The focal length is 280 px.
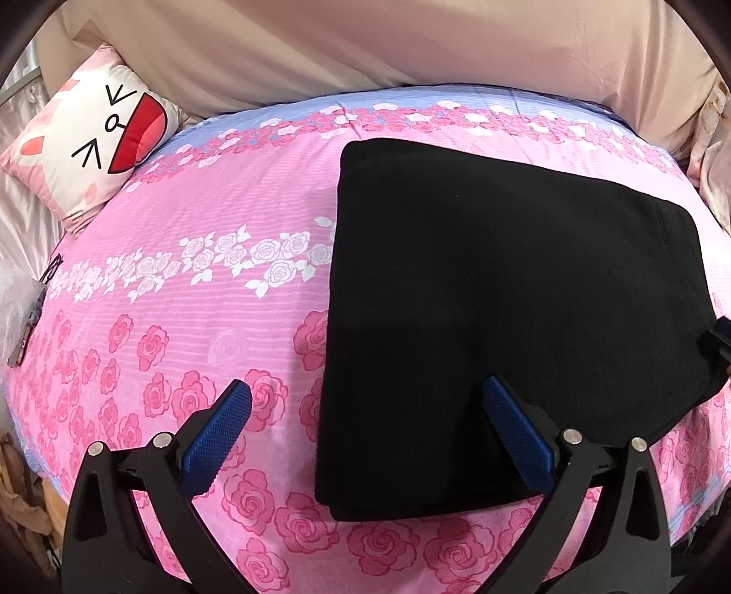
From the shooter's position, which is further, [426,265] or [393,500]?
[426,265]

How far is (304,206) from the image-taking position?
0.780ft

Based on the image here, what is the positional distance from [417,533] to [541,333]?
11.0cm

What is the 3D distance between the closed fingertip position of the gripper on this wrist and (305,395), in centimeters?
4.0

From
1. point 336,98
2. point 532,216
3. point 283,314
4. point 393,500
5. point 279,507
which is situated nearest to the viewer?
point 393,500

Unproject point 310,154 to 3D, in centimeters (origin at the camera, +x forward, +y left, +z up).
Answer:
(29.7, 6.3, 16.8)

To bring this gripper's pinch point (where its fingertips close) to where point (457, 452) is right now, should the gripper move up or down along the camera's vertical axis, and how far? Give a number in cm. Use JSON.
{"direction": "down", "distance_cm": 2.5}

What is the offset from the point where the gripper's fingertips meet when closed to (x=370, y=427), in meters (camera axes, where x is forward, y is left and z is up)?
(-0.028, -0.003, -0.016)

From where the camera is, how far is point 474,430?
0.096 meters

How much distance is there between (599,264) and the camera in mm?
117

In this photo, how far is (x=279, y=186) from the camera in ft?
0.866

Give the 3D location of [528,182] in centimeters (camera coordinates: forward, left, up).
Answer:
(15.4, -11.0, 7.7)

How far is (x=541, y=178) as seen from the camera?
0.511 feet

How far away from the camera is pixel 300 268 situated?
196mm

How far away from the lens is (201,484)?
0.061 metres

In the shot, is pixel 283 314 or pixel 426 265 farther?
pixel 283 314

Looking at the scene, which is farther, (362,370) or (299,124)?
(299,124)

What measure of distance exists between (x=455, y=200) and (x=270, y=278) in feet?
0.440

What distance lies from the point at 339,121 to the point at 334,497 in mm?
429

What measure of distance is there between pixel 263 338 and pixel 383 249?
0.301 ft

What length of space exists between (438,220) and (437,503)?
5.37 inches

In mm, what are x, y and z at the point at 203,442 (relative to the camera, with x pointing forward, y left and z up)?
(68, 50, -45)

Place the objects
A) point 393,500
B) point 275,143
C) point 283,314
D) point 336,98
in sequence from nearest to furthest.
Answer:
point 393,500, point 283,314, point 275,143, point 336,98

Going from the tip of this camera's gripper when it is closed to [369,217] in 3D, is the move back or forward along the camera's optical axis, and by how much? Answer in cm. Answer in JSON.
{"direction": "forward", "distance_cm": 2.9}

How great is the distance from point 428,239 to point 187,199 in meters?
0.307

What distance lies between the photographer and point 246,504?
109mm

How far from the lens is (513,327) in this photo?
0.112 meters
